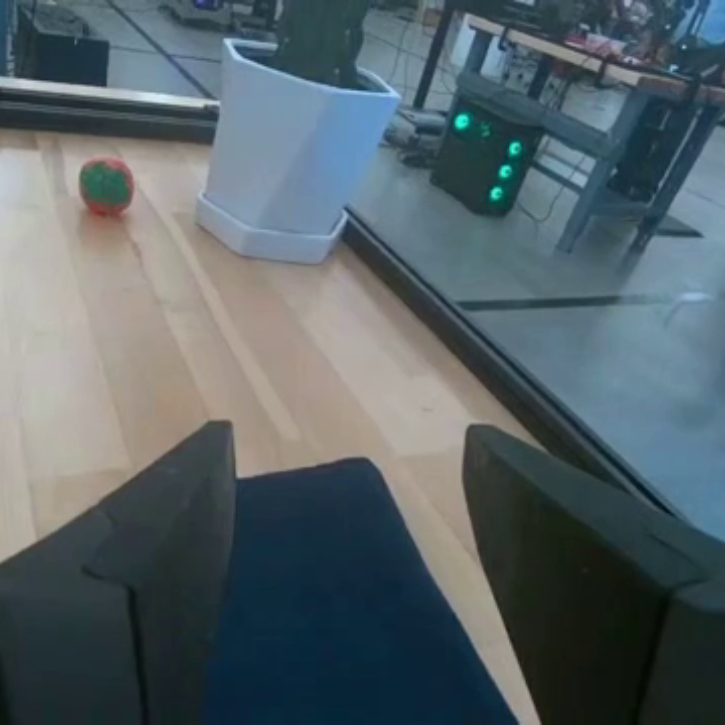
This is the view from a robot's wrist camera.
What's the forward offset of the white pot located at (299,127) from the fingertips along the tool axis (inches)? Roughly 15.7 in.
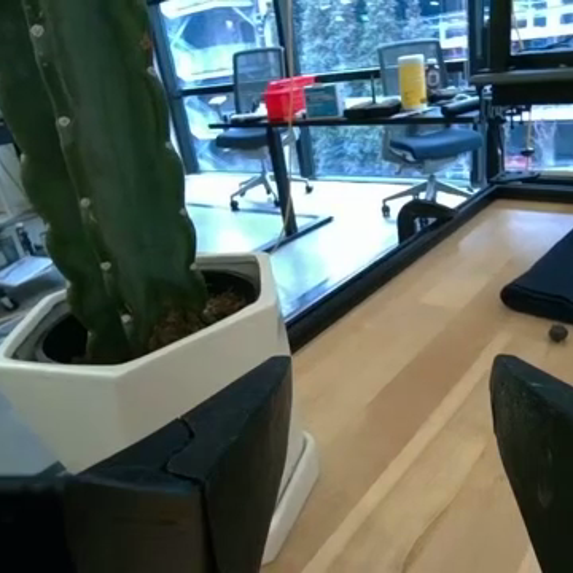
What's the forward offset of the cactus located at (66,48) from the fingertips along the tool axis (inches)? Roughly 4.5 in.
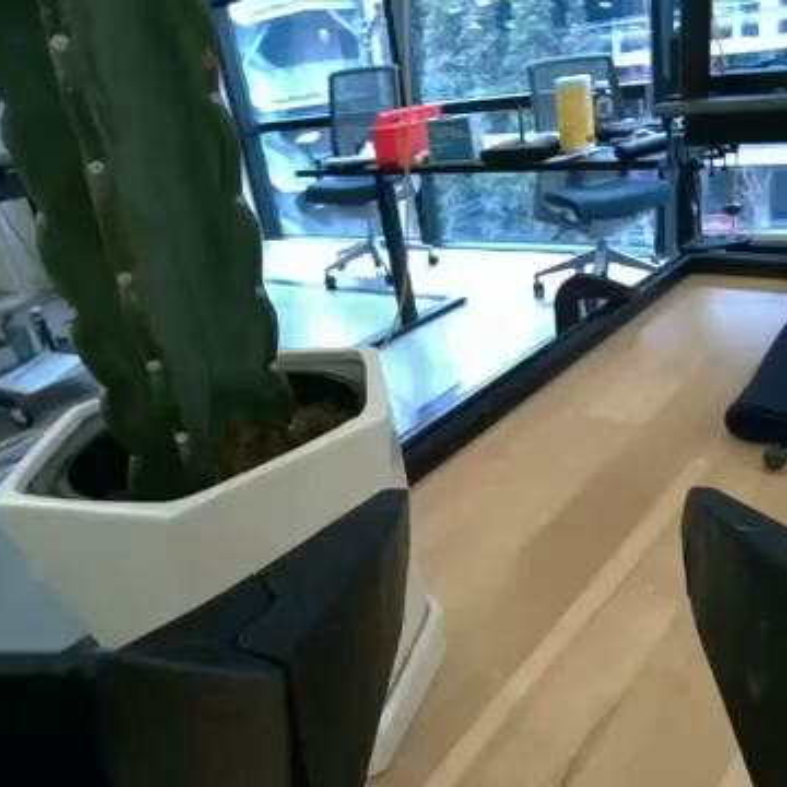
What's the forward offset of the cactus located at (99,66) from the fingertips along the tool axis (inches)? Roughly 4.5 in.
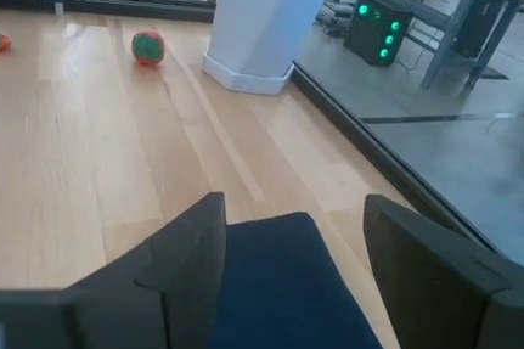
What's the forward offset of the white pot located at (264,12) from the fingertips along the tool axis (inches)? Roughly 15.7 in.
